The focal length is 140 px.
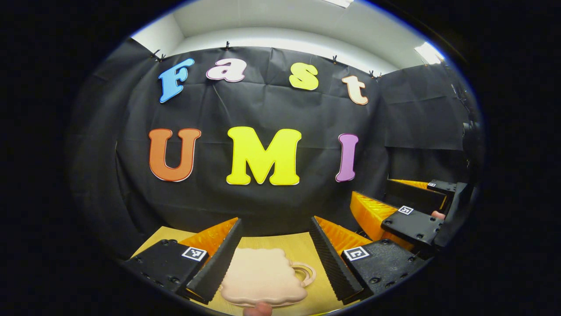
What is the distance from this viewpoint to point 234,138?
537 mm

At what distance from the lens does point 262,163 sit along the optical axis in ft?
1.869

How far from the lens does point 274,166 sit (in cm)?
58.6

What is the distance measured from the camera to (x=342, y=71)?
27.58 inches

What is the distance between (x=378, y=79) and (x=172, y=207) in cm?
167.0

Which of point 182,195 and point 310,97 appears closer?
point 182,195

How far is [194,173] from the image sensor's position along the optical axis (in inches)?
19.55

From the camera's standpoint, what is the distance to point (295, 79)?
23.78 inches

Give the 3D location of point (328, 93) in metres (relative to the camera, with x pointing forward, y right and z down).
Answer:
(0.661, 0.264, -0.418)

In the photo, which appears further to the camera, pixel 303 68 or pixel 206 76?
pixel 303 68

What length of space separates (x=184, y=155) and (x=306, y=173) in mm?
543

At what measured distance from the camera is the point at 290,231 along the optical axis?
0.617 metres

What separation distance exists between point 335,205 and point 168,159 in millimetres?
865

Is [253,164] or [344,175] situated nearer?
[253,164]

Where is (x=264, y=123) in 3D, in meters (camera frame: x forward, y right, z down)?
(0.568, -0.069, -0.175)

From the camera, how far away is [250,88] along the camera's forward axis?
547mm

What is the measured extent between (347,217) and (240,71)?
1082mm

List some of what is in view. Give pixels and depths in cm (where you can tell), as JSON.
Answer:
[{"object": "wooden table", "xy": [303, 245], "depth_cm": 56.4}, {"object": "loop handle", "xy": [307, 271]}, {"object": "small peach suitcase", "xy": [263, 281]}]
